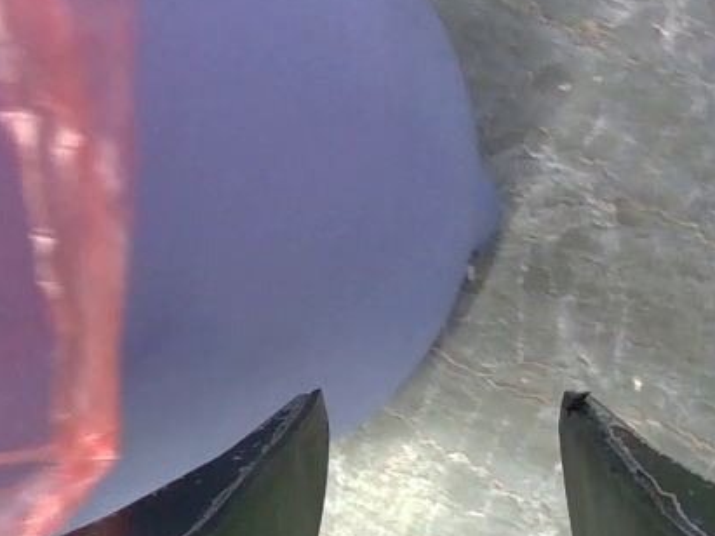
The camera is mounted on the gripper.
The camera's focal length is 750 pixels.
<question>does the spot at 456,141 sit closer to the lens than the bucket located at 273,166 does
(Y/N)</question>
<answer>N.</answer>
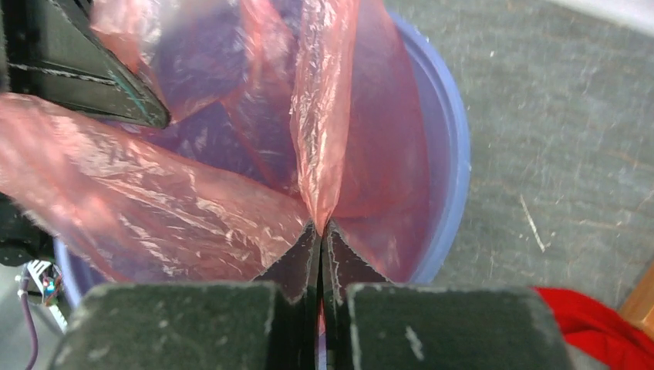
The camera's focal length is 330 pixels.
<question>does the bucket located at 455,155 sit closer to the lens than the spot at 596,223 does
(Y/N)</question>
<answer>Y.</answer>
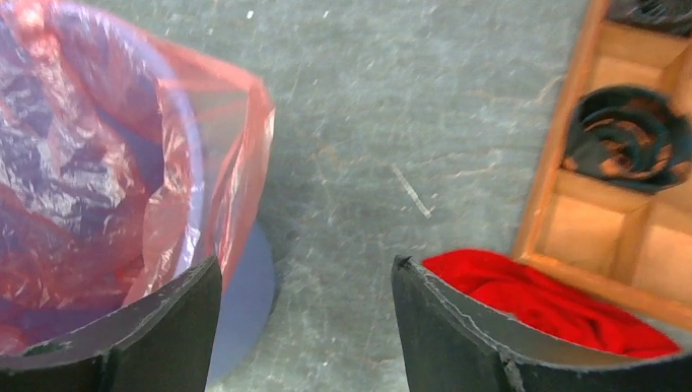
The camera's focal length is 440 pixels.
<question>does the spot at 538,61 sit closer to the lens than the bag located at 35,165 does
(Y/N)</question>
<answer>N.</answer>
